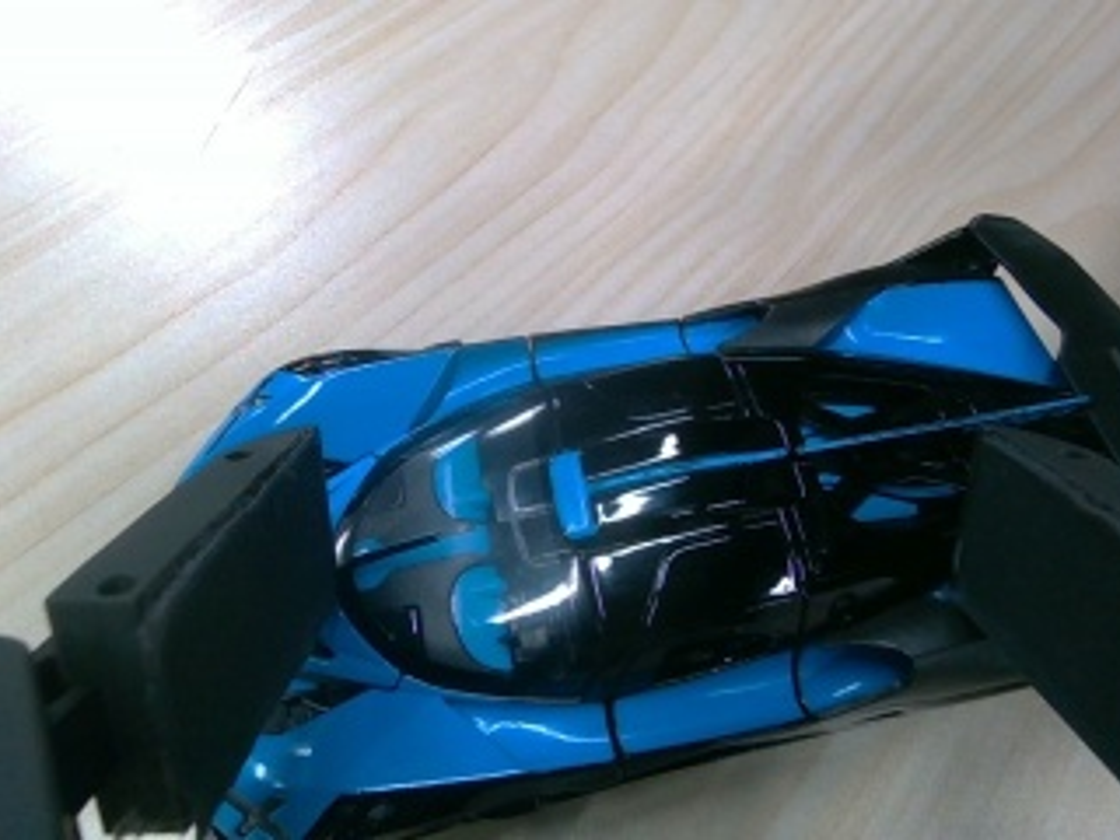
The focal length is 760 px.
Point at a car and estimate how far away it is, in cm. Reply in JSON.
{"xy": [645, 502], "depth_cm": 9.4}
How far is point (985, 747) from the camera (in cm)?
11.3
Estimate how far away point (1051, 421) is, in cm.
10.9
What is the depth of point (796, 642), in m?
0.095
